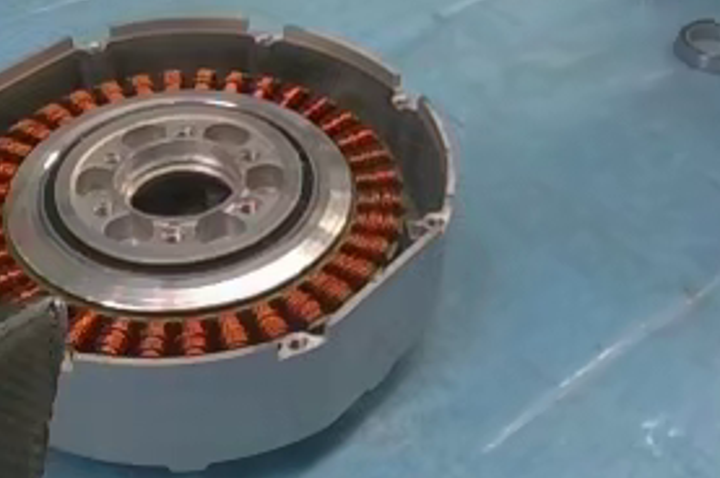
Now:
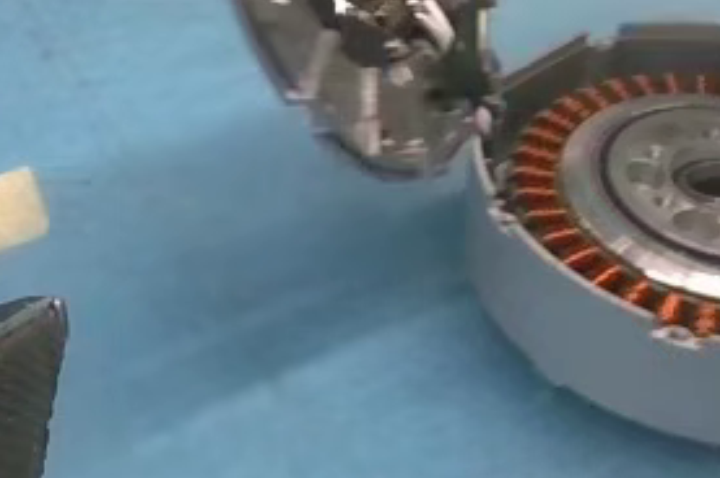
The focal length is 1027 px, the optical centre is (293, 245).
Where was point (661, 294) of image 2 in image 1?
[78, 313]
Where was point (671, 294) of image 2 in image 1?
[89, 311]
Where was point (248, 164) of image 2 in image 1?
out of view
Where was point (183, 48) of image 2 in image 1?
out of view
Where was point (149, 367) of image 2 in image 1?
out of view
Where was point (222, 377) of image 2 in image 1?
out of view
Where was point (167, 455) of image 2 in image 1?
out of view
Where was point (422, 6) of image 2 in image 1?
out of view
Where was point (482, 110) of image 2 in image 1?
out of view
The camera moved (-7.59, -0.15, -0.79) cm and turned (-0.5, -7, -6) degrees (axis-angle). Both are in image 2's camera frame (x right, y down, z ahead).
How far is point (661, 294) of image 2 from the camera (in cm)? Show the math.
In image 1: (78, 313)
Lens distortion: small
Without the rotation = (78, 313) rotated by (0.5, 7, 6) degrees = (201, 287)
Shift in x = 201 - 661 = -460 px
Pixels from centre = 201 - 293 = -92 px
Depth = (focal length × move right - pixels from centre × move ahead) / shift = (1027 × (-7.59) - (-92) × (-0.79)) / (-460) = (-7794.93 - 72.68) / (-460) = -7867.61 / (-460) = 17.1 cm
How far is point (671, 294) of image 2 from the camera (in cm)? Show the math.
In image 1: (89, 311)
Lens distortion: small
Without the rotation = (89, 311) rotated by (0.5, 7, 6) degrees = (212, 286)
Shift in x = 212 - 671 = -459 px
Pixels from centre = 212 - 293 = -81 px
Depth = (focal length × move right - pixels from centre × move ahead) / shift = (1027 × (-7.59) - (-81) × (-0.79)) / (-459) = (-7794.93 - 63.99) / (-459) = -7858.92 / (-459) = 17.1 cm
